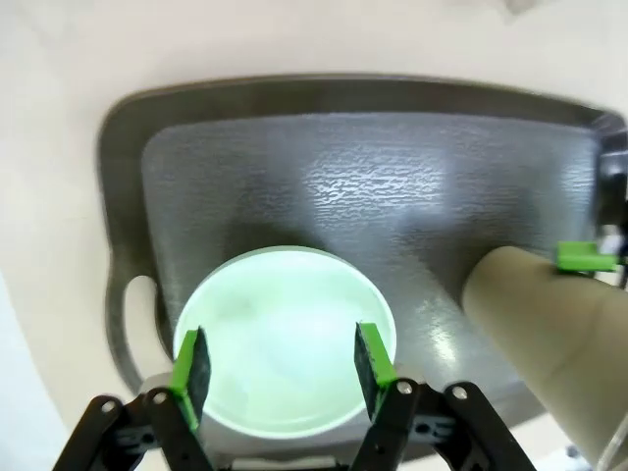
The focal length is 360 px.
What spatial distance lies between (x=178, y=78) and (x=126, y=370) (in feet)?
0.59

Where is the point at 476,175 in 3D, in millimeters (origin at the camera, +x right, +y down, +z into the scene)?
(113, -45, 215)

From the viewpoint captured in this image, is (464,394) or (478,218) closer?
(464,394)

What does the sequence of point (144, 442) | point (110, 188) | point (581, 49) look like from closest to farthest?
point (144, 442), point (110, 188), point (581, 49)

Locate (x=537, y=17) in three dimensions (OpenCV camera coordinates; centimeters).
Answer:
(17.5, -17.1, 18.9)

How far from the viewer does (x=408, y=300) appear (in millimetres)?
236

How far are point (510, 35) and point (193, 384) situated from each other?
28.0cm

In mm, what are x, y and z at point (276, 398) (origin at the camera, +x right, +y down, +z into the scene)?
(-17, 90, 192)

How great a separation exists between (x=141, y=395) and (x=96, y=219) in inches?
5.56

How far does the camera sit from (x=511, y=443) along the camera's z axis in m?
0.07

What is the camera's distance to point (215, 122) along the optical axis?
0.615 ft

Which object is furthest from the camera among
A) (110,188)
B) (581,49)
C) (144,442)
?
(581,49)

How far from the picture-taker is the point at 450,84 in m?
0.18

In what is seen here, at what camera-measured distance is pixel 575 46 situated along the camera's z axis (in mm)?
198

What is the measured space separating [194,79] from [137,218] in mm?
87

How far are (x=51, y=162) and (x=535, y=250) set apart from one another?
0.35m

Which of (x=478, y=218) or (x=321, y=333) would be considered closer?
(x=321, y=333)

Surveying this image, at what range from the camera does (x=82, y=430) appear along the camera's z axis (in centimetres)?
7.7

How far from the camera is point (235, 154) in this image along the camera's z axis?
195mm

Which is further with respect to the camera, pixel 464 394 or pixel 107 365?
pixel 107 365

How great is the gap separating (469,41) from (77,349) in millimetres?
354

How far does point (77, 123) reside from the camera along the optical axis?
18.0 cm

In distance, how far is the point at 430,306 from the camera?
240 millimetres
